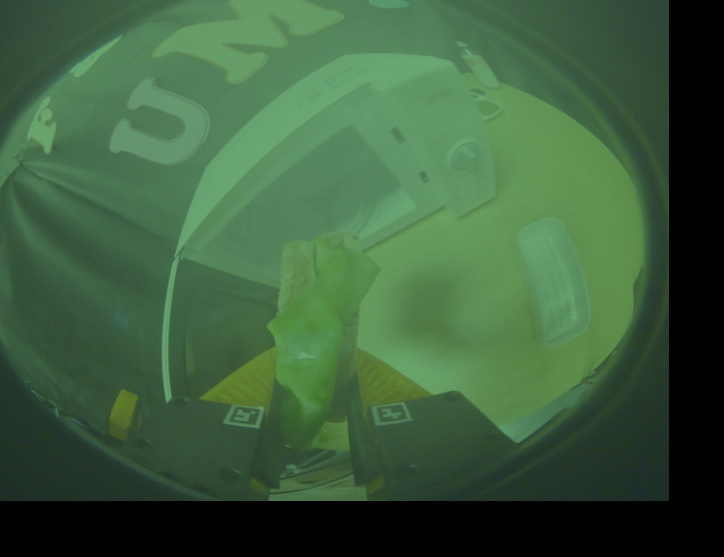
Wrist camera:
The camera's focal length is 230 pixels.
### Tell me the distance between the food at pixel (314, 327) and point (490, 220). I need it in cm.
31.7

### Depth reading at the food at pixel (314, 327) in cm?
9.2

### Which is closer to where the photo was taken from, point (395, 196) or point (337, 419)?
point (337, 419)

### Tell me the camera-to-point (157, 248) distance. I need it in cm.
61.5

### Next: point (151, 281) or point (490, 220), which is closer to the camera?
point (490, 220)

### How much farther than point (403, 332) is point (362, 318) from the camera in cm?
4.9

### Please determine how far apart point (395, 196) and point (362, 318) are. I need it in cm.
22.5

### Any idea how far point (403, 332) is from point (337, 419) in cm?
22.9

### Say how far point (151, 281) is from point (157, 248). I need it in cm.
14.6

